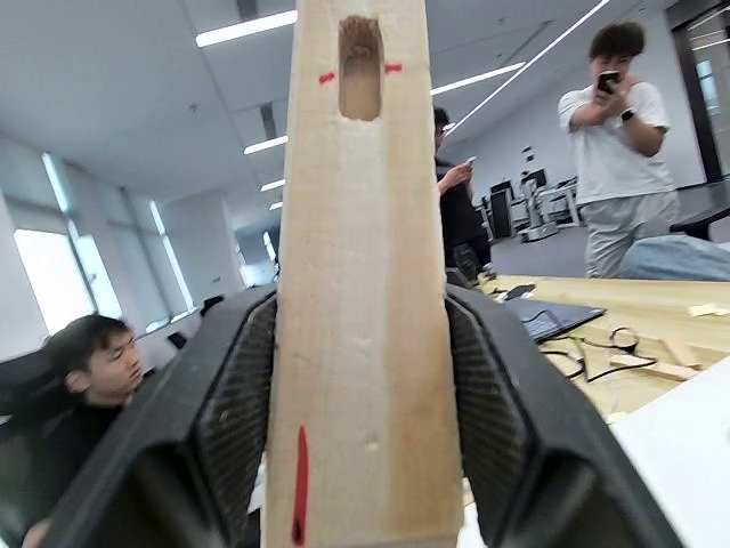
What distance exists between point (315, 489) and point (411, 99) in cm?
9.7

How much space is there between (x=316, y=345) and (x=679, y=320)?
35.87 inches

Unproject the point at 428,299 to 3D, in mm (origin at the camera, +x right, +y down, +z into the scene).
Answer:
(15, 4, 80)

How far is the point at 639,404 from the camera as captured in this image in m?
0.519

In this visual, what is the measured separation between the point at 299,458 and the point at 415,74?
3.99 inches

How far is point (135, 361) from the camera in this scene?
1.028m

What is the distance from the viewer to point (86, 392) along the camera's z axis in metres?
0.962

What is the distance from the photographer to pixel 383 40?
0.324 feet

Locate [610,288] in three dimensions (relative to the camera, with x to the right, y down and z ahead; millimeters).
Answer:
(721, 15, 1009)

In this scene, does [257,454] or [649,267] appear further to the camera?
[649,267]

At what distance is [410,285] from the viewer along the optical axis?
0.081 metres

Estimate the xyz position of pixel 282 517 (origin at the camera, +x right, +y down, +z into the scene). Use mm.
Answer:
(-16, 46, 67)

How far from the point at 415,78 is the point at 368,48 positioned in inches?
0.76

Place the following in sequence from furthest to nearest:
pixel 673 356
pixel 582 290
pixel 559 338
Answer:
pixel 582 290 → pixel 559 338 → pixel 673 356

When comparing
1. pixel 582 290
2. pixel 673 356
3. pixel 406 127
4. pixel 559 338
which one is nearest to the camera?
pixel 406 127

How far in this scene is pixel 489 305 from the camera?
0.075 meters

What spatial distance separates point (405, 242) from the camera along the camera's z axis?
0.275 feet

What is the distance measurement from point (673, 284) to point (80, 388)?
1588 mm

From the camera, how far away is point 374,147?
0.298 ft

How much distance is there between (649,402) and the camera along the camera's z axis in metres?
0.517

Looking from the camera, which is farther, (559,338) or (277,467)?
(559,338)

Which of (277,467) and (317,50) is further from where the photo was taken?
(317,50)

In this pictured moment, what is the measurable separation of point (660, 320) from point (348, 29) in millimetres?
907
